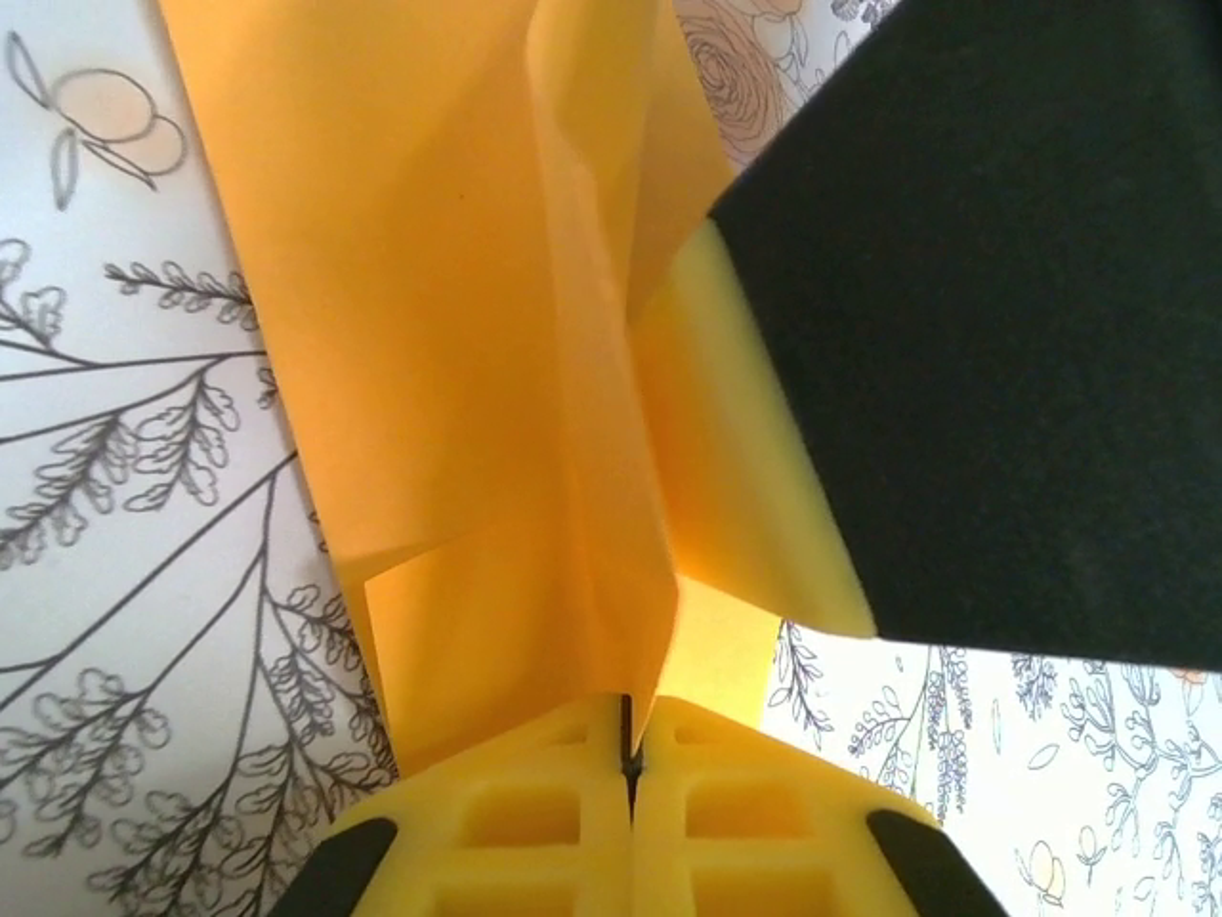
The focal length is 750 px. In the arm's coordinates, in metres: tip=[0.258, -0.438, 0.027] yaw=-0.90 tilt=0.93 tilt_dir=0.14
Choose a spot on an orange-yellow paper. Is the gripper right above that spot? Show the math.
Orange-yellow paper: at (455, 180)
Where the gripper would land: (595, 730)
Offset right in the picture ~ -0.028 m
Offset up in the picture ~ 0.071 m
Picture right, in the arm's axes = (cos(yaw), sin(yaw)) = (cos(-0.90), sin(-0.90)) = (0.622, -0.783)
Picture up, in the arm's axes = (-sin(yaw), cos(yaw)) = (0.783, 0.622)
Move = offset right * picture right + offset up * picture up = -0.028 * (0.622, -0.783) + 0.071 * (0.783, 0.622) = (0.038, 0.066) m
Target = tip + move = (0.258, -0.438) + (0.038, 0.066) = (0.296, -0.372) m
Distance to move = sqrt(0.038**2 + 0.066**2) = 0.076 m
Lined up (within 0.02 m)? 0.076 >= 0.02, so no
